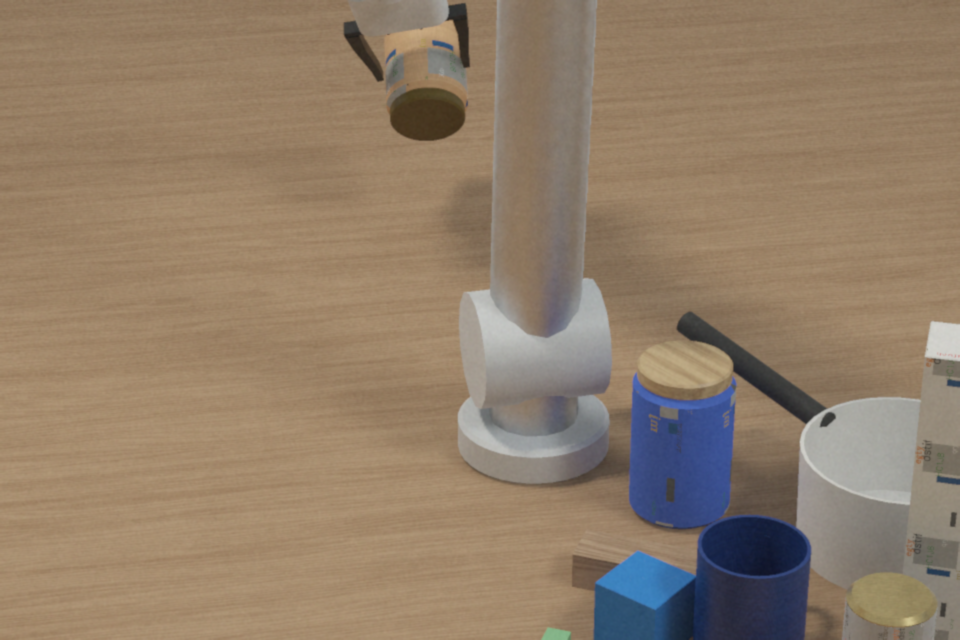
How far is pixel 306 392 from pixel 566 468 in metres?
0.292

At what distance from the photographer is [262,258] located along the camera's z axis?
2.408 m

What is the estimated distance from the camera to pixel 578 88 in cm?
184.5

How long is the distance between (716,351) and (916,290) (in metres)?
0.480

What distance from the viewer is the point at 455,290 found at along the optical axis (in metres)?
2.342

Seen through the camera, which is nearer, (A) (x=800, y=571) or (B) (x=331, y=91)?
(A) (x=800, y=571)

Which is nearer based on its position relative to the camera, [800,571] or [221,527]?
[800,571]

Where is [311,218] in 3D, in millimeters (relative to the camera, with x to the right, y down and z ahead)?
(-185, -112, 2494)

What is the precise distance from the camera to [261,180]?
258.2cm

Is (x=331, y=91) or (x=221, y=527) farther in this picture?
(x=331, y=91)

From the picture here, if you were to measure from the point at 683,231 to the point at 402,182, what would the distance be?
1.097ft

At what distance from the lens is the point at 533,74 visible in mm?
1828

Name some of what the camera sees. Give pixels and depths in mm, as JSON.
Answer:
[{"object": "jar", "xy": [425, 82], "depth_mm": 2327}, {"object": "pot", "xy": [846, 456], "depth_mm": 1973}]

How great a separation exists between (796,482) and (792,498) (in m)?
0.027

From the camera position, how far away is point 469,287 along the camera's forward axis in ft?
7.702

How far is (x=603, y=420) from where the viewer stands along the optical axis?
6.702 ft

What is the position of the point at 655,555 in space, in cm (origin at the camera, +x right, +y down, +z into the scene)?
(14.4, 19.3, 185.9)

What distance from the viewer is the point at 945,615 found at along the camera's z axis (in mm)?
1739
